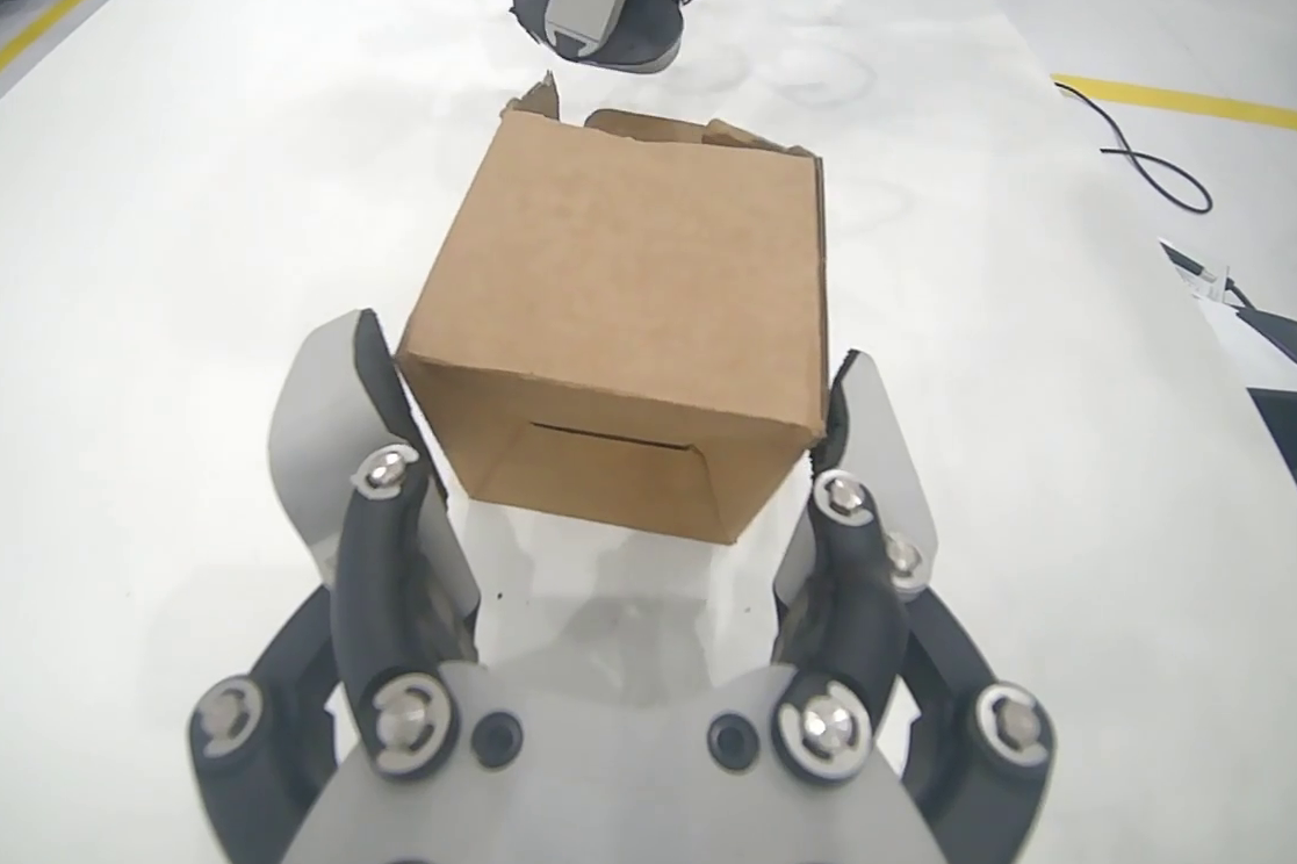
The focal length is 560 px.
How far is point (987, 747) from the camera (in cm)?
6.3
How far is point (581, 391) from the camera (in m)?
0.10
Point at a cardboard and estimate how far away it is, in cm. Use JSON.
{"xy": [611, 346], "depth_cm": 9.9}
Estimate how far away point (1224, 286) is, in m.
0.95
